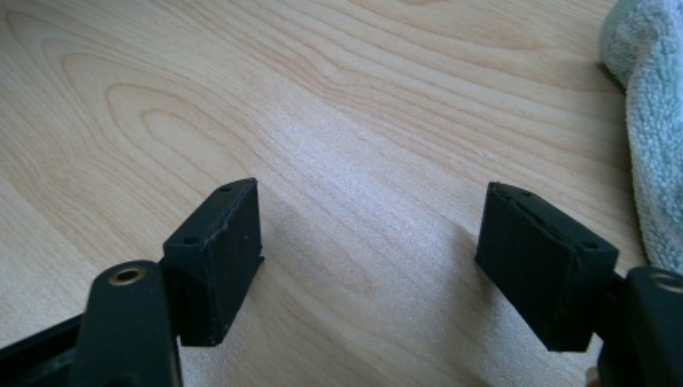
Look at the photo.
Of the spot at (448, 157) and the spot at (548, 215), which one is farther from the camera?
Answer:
spot at (448, 157)
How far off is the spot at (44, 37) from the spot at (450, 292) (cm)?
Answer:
19.1
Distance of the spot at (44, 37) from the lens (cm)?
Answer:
14.9
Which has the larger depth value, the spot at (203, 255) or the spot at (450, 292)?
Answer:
spot at (450, 292)
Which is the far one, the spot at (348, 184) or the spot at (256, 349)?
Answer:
spot at (348, 184)
